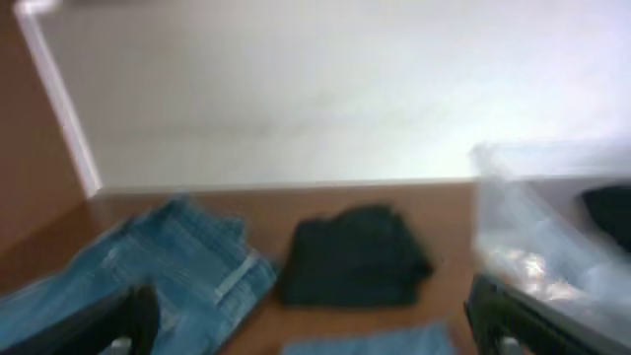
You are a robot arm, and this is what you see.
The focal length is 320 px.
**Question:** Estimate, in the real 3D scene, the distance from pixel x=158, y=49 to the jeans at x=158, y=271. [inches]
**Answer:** About 16.4 in.

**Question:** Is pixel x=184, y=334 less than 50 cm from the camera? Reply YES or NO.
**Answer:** YES.

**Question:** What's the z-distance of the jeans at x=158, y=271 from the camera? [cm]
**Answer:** About 36.7 cm.

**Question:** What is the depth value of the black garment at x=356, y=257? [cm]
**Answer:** About 40.8 cm.

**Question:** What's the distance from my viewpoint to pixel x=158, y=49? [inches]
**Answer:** About 22.8 in.

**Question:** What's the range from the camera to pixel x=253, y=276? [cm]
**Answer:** About 35.5 cm.

